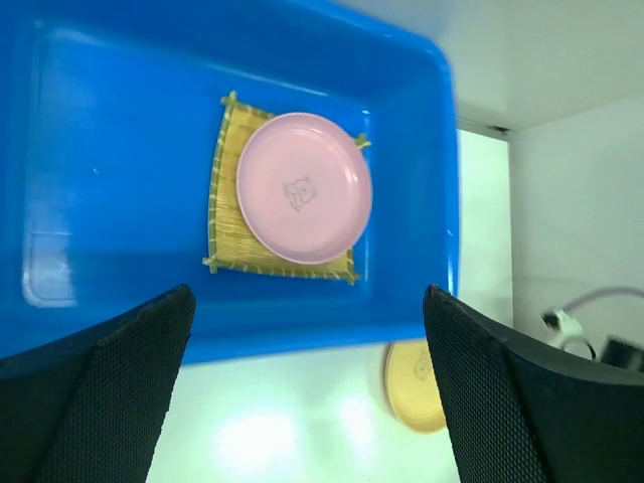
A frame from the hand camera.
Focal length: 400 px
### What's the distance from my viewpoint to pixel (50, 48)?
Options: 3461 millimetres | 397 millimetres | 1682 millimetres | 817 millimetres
397 millimetres

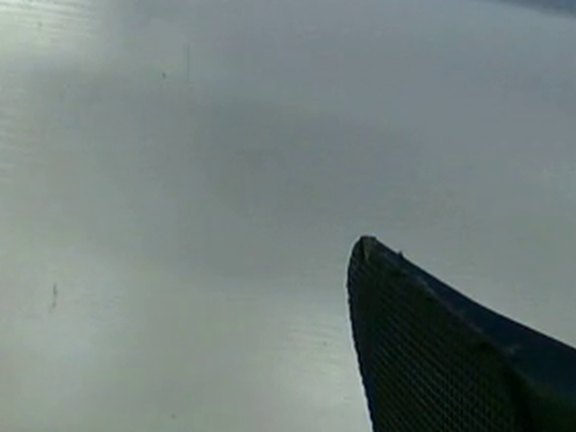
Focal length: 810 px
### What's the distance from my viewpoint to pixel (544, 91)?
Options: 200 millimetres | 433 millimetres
433 millimetres

